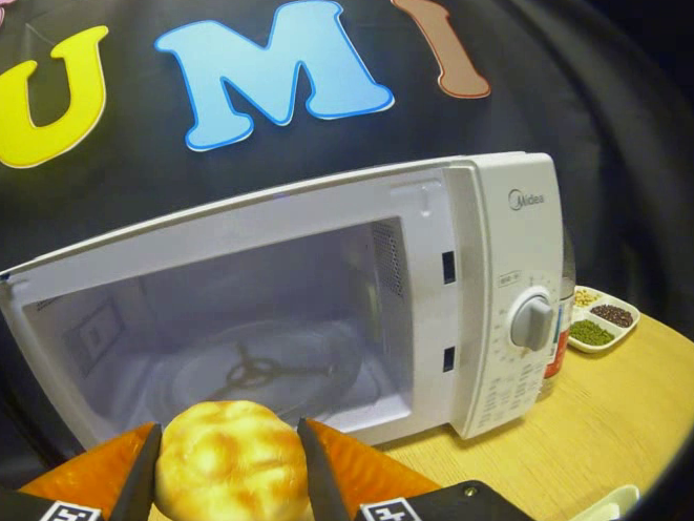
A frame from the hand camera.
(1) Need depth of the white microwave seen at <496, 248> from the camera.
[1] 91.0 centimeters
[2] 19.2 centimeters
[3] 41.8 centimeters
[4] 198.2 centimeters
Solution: 2
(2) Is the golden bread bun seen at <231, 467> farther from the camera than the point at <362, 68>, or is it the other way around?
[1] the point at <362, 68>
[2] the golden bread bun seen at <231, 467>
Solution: 1
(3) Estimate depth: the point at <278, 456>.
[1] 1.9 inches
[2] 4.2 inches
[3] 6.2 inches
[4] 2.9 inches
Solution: 2
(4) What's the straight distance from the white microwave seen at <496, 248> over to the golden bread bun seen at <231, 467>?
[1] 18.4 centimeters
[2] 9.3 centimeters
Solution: 1
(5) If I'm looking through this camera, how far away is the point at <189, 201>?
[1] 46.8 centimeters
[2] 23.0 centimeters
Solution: 1
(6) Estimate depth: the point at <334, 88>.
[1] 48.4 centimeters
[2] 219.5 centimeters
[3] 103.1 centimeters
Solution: 1
